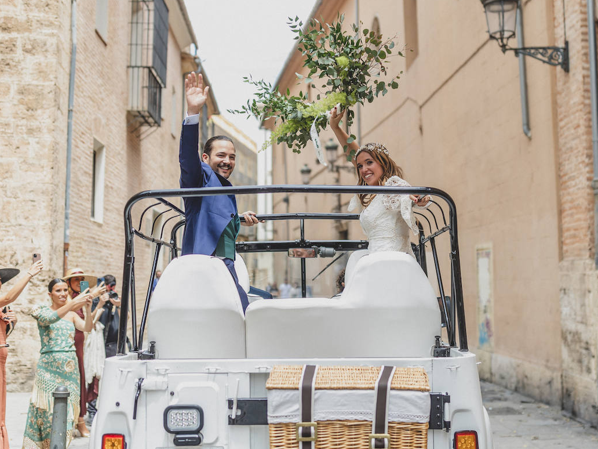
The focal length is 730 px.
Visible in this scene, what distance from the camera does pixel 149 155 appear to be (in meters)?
18.1

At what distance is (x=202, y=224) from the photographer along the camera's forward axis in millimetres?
3945

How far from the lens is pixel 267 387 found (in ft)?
9.67

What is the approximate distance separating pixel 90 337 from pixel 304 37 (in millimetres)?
4268

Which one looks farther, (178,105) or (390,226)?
(178,105)

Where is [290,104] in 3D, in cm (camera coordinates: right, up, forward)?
(-6, 91, 550)

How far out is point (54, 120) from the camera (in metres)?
10.1

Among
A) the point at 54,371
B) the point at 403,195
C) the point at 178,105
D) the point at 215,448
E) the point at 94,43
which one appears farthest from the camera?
the point at 178,105

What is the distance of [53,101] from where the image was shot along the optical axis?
33.0 feet

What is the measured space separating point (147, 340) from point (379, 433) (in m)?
1.18

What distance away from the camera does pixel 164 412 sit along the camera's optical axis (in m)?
3.03

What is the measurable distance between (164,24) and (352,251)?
13373 mm

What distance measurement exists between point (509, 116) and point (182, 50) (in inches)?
576

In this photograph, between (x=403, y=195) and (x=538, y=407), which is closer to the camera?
(x=403, y=195)

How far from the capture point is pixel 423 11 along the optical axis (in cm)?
1578

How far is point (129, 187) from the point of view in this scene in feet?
51.8

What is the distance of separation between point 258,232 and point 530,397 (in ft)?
126

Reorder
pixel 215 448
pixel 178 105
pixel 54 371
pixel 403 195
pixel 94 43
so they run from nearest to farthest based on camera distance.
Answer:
pixel 215 448 → pixel 403 195 → pixel 54 371 → pixel 94 43 → pixel 178 105

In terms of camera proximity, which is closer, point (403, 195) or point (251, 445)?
point (251, 445)

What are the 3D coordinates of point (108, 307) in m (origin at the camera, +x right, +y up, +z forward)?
(-2.27, -0.99, 8.54)

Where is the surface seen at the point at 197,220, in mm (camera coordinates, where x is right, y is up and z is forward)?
(-556, 21, 3973)

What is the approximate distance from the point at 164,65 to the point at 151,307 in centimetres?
1487

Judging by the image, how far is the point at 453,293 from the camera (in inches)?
140
